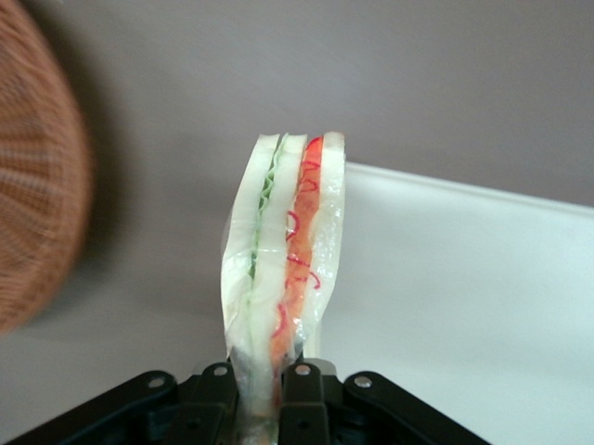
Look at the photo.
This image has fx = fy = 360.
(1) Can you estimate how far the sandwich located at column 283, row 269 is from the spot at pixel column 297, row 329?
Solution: 2.3 cm
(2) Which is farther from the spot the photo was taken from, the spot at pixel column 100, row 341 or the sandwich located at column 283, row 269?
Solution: the spot at pixel column 100, row 341
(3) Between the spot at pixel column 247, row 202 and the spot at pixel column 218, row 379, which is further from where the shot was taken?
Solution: the spot at pixel column 247, row 202
